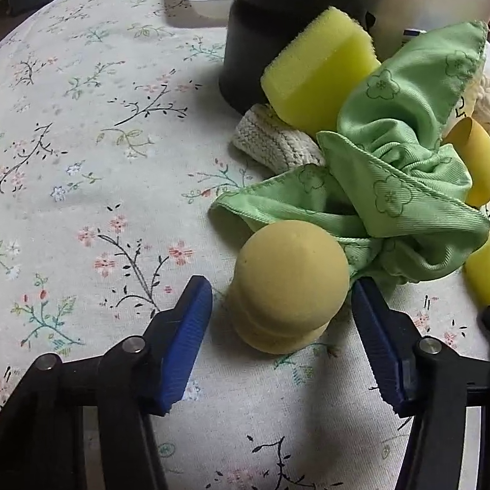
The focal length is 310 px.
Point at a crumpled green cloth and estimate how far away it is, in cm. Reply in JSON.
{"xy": [395, 185], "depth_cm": 10.1}
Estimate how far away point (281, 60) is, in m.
0.131
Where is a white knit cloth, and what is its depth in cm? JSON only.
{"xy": [273, 139], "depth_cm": 14.7}
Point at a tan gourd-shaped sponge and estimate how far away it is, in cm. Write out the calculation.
Location: (288, 281)
Edge pixels: (236, 259), (334, 315)
Apparent span = √((334 - 236)² + (315 - 259)²) = 113 px
True span ≈ 3.2 cm
Depth = focal length · true span / apparent span = 310 · 3.2 / 113 = 8.8 cm
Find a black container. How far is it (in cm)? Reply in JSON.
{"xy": [298, 7], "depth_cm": 12.6}
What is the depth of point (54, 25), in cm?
22.3
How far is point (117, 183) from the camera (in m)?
0.144
